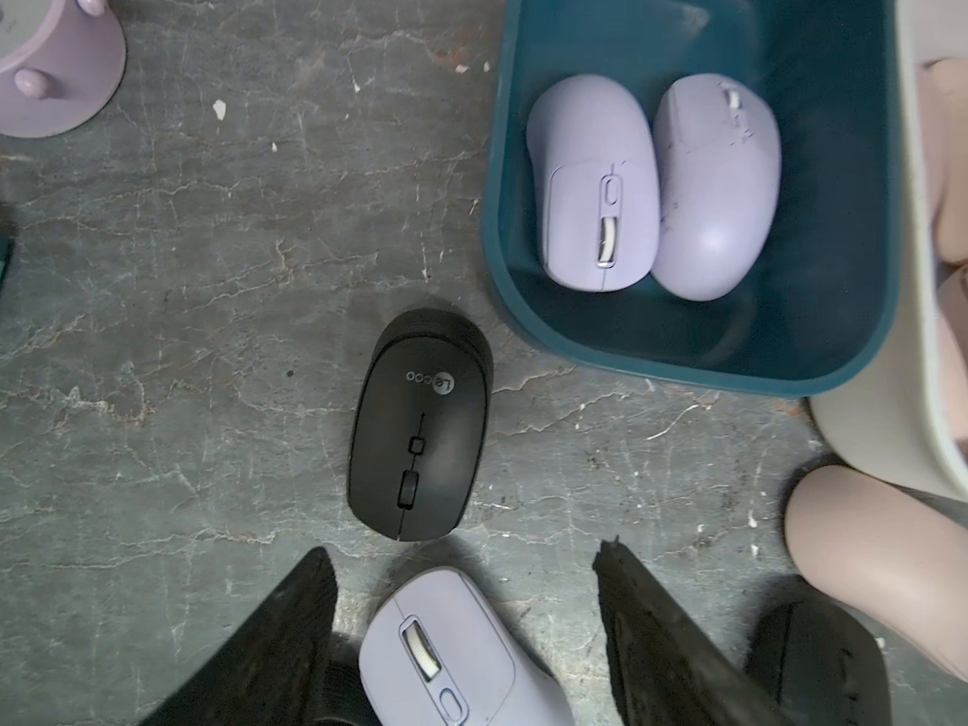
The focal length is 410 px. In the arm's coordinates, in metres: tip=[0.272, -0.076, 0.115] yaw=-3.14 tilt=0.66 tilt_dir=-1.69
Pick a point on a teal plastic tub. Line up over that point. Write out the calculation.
Teal plastic tub: at (830, 189)
Spot straight below the gripper: (449, 507)
Gap right in the picture ≈ 0.171 m
Gap up in the picture ≈ 0.133 m
Picture right, in the arm's axes = (cos(yaw), sin(yaw)) = (cos(-3.14), sin(-3.14)) = (-1.000, -0.002)
Picture up, in the arm's axes = (-sin(yaw), cos(yaw)) = (0.002, -1.000)
Move = gap right × picture right + gap up × picture up = 0.171 × (-1.000, -0.002) + 0.133 × (0.002, -1.000) = (-0.171, -0.133) m
Goal = tip + move = (0.272, -0.076) + (-0.171, -0.133) = (0.101, -0.209) m
Length of the move = √((-0.171)² + (-0.133)²) = 0.217 m
Lined up already (within 0.02 m)? 0.217 ≥ 0.02, so no
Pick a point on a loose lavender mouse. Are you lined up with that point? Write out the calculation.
Loose lavender mouse: at (455, 653)
Spot straight below the gripper: (449, 507)
Gap right in the picture ≈ 0.003 m
Gap up in the picture ≈ -0.050 m
Picture right, in the arm's axes = (cos(yaw), sin(yaw)) = (cos(-3.14), sin(-3.14)) = (-1.000, -0.002)
Picture up, in the arm's axes = (-sin(yaw), cos(yaw)) = (0.002, -1.000)
Move = gap right × picture right + gap up × picture up = 0.003 × (-1.000, -0.002) + (-0.050) × (0.002, -1.000) = (-0.003, 0.050) m
Goal = tip + move = (0.272, -0.076) + (-0.003, 0.050) = (0.269, -0.026) m
Length of the move = √((-0.003)² + 0.050²) = 0.050 m
Lined up (within 0.02 m)? 0.050 ≥ 0.02, so no
